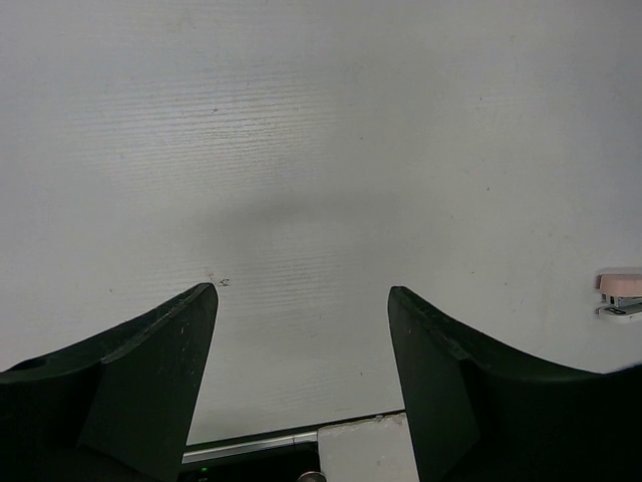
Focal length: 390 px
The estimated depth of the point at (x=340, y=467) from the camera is 35 cm.
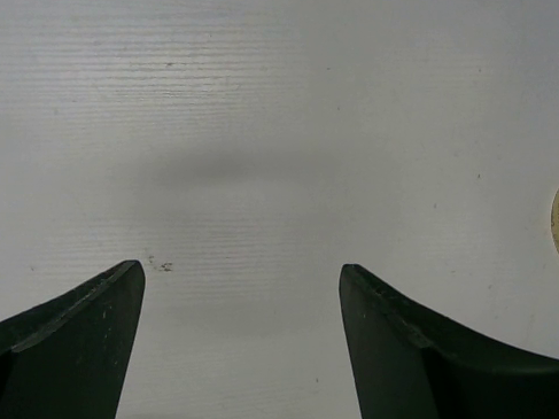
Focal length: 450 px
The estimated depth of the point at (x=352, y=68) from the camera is 30 cm.
